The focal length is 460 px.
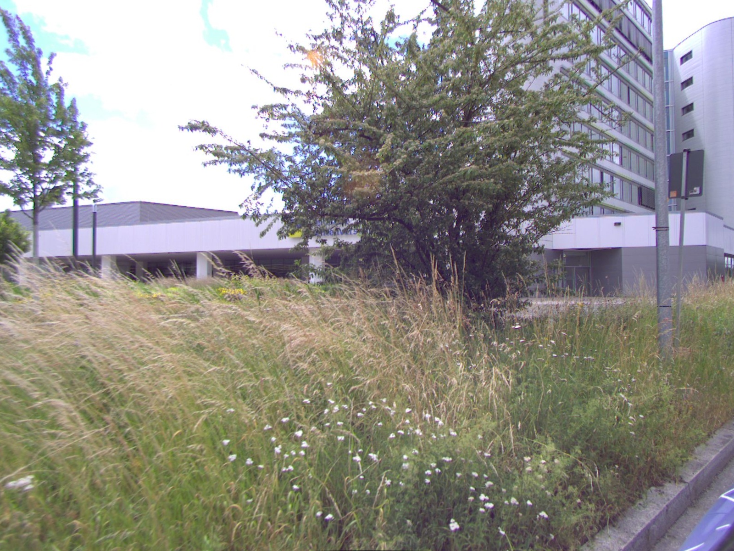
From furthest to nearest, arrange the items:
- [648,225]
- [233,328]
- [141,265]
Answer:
[141,265]
[648,225]
[233,328]

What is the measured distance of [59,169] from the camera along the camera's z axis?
1152 cm

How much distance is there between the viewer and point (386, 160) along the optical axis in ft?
14.5

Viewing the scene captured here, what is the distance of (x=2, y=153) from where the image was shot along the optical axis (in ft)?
33.1

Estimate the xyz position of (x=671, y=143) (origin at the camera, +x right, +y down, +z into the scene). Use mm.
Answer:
(3635, -1512, 5395)

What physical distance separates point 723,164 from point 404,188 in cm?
6542

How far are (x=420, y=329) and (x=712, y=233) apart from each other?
35460 mm

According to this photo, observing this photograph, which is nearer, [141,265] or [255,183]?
[255,183]

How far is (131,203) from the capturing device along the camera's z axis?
159 ft

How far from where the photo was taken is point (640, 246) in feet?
108

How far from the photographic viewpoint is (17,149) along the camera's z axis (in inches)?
366

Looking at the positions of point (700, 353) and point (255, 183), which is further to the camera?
point (255, 183)

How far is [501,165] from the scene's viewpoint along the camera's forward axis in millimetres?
5087

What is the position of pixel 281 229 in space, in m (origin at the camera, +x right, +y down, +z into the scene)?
(-1.58, -0.82, 8.48)

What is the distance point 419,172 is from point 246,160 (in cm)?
267

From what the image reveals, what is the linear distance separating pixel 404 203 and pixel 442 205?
1.16 metres

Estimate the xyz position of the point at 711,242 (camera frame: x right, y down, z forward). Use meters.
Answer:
(24.18, -2.25, 31.75)

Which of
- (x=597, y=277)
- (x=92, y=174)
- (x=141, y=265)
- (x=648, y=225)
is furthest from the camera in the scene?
(x=141, y=265)

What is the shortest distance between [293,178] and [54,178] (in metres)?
7.48

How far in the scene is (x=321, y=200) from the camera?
7.29m

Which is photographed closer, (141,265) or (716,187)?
(141,265)

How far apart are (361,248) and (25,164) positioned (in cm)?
734

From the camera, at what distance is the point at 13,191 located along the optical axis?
9.83 meters
